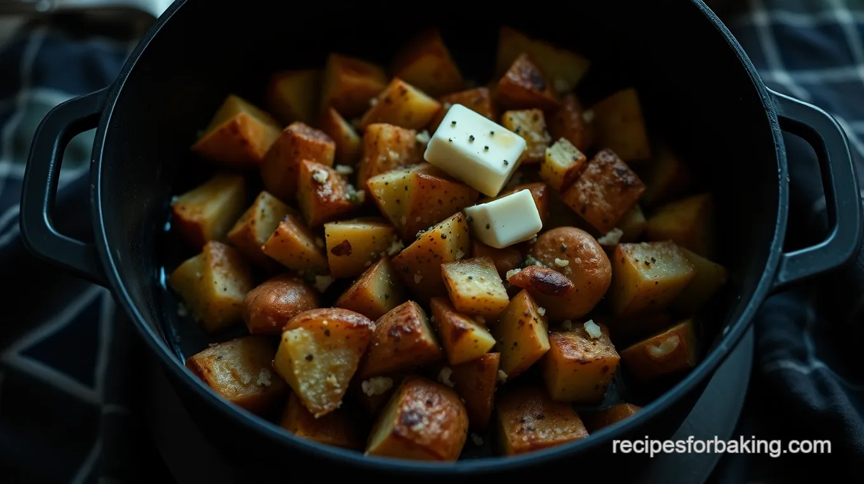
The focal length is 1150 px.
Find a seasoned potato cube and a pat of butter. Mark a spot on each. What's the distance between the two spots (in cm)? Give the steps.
Seasoned potato cube: at (322, 355), depth ≈ 42.8 cm
Pat of butter: at (474, 150), depth ≈ 46.6 cm
Difference in the image plane ≈ 9.8 cm
Depth difference = 46.6 - 42.8 = 3.8 cm
Straight-line distance = sqrt(difference in the image plane^2 + depth difference^2) = sqrt(9.8^2 + 3.8^2) = 10.5 cm
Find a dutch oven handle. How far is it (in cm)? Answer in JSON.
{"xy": [47, 187], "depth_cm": 42.6}
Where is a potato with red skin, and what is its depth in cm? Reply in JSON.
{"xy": [575, 270], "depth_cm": 45.6}
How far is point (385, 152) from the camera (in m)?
0.488
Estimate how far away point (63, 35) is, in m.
0.621
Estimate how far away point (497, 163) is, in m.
0.467
